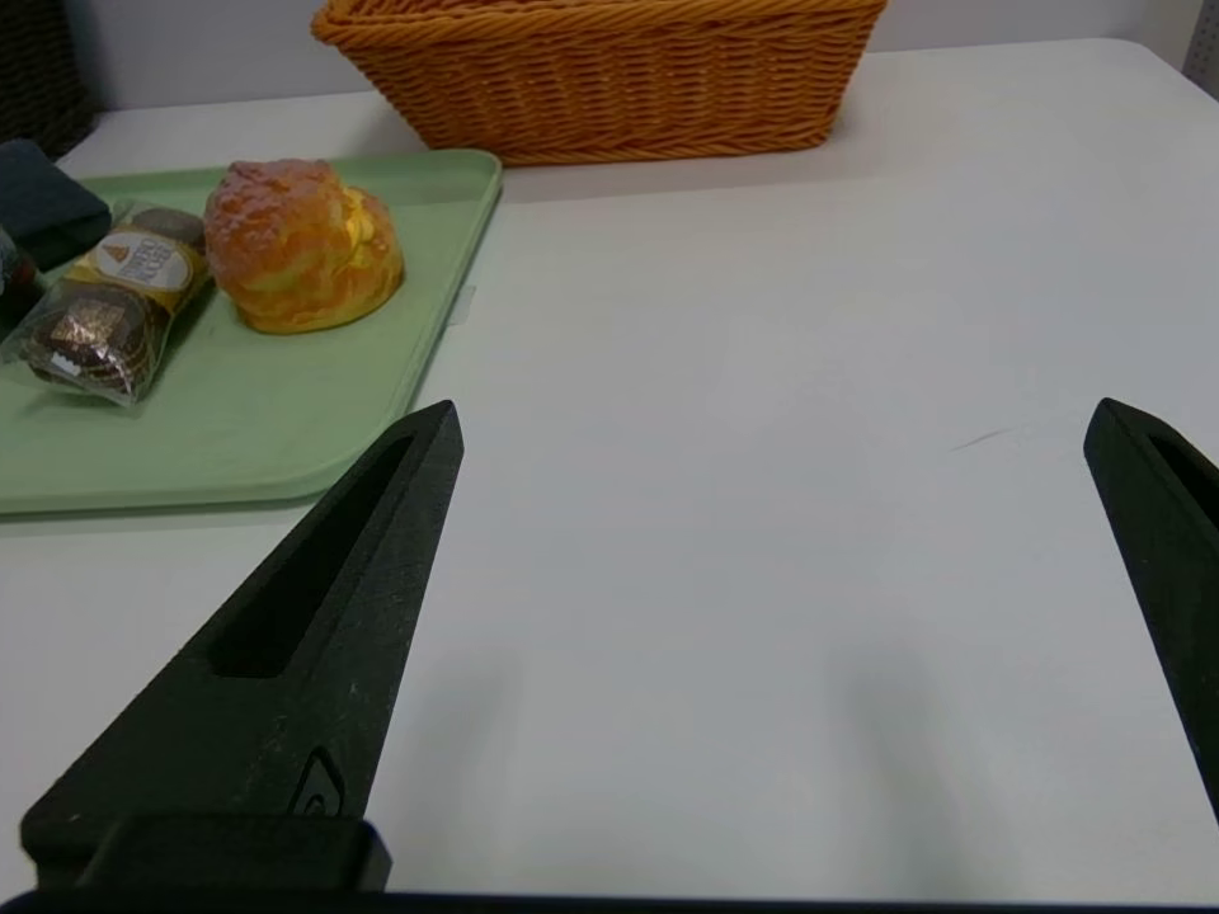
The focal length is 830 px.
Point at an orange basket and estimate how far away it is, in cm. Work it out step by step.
Pixel: (544, 80)
Opposite edges: (372, 82), (847, 82)
Size in pixels = 847 - 372 = 475 px
Real size ≈ 24.0 cm
Distance = focal length × real size / size in pixels = 830 × 24.0 / 475 = 41.9 cm
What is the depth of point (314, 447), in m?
0.28
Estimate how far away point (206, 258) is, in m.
0.33
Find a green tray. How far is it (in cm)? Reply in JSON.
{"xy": [267, 408], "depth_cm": 30.3}
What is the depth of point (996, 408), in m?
0.28
